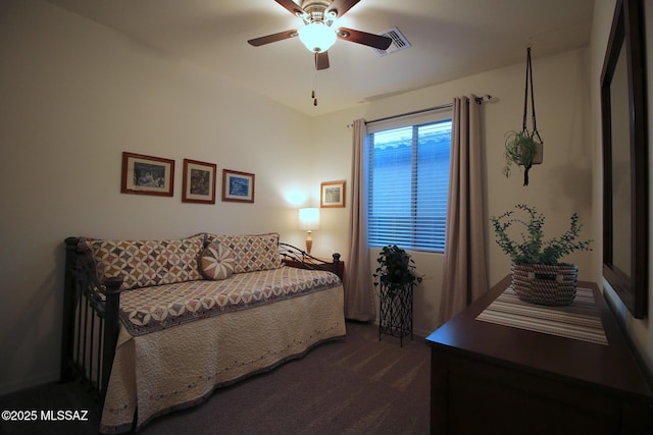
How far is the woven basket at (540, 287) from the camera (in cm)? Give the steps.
Endpoints: (511, 283), (578, 284)
Real span ~ 28.7 cm
Apparent span = sqrt((578 - 511)**2 + (284 - 283)**2) = 67 px
Focal length ~ 300 px
Depth = focal length * real span / apparent span = 300 * 28.7 / 67 = 128.5 cm
